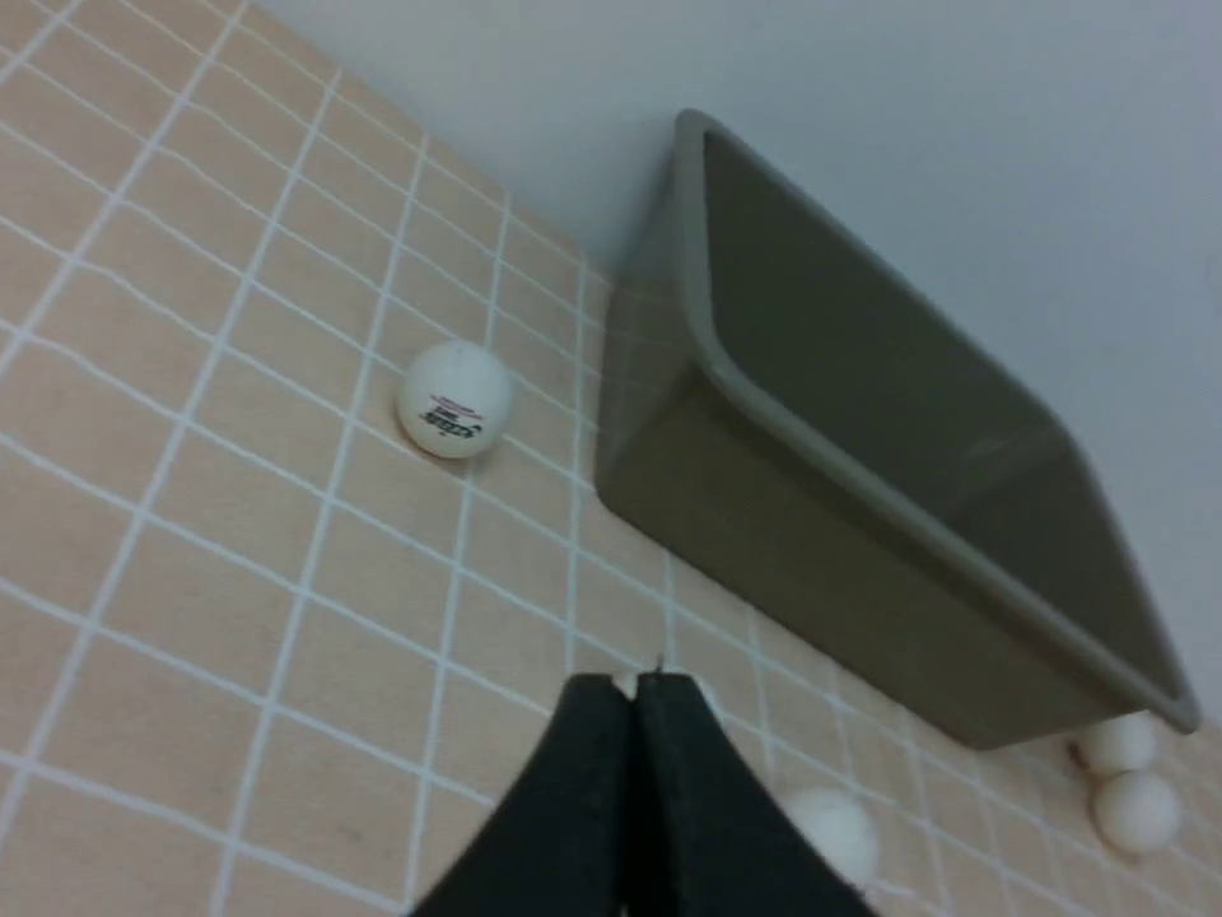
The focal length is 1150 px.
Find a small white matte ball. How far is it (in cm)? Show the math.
Location: (1136, 800)
Edge pixels: (1101, 831), (1175, 794)
Apparent size = √((1175 - 1101)² + (831 - 794)²) = 83 px
Real size ≈ 4.0 cm
Depth = focal length · real size / apparent size = 1150 · 4.0 / 83 = 55.4 cm
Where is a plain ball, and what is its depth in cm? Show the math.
Location: (1118, 740)
Edge pixels: (1082, 756), (1156, 736)
Apparent size = √((1156 - 1082)² + (756 - 736)²) = 77 px
Real size ≈ 3.9 cm
Depth = focal length · real size / apparent size = 1150 · 3.9 / 77 = 58.2 cm
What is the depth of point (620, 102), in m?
0.545
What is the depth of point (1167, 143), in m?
0.545
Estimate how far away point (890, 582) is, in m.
0.445
